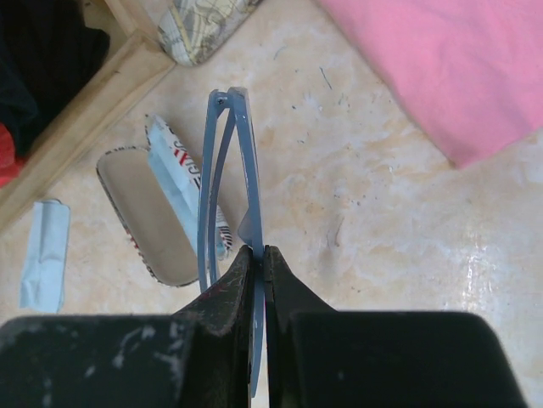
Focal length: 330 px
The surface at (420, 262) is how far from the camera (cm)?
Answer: 27.3 cm
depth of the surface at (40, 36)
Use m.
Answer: 0.333 m
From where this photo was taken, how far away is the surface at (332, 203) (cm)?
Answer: 29.9 cm
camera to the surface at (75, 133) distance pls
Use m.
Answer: 0.364 m
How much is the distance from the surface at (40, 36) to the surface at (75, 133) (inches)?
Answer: 3.9 in
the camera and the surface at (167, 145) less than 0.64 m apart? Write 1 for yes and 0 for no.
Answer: 1
